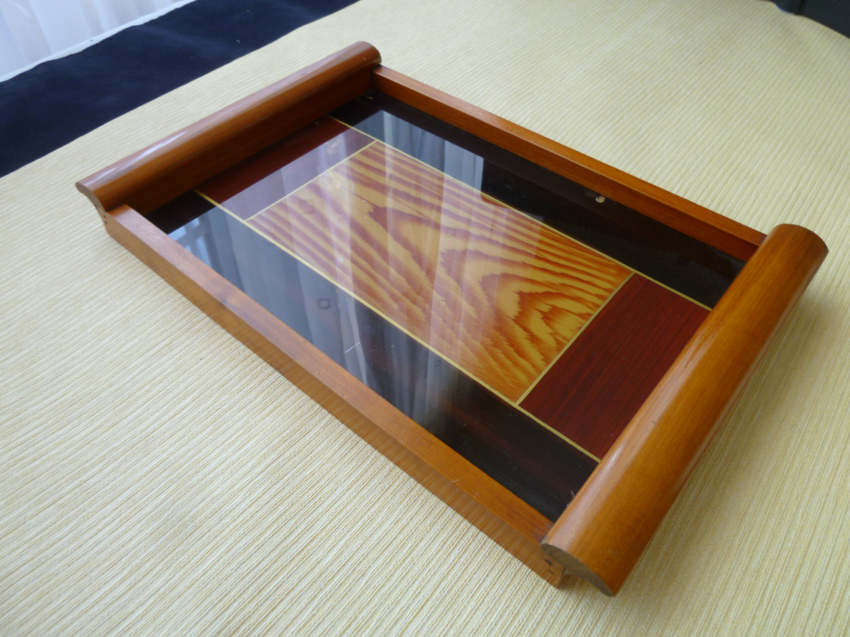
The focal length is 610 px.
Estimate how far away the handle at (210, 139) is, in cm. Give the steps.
Endpoints: (95, 205), (380, 61)
Actual size ≈ 26.9 cm
Size in pixels = sqrt((380 - 95)^2 + (205 - 61)^2) = 319 px
Depth = focal length * actual size / size in pixels = 610 * 26.9 / 319 = 51.4 cm
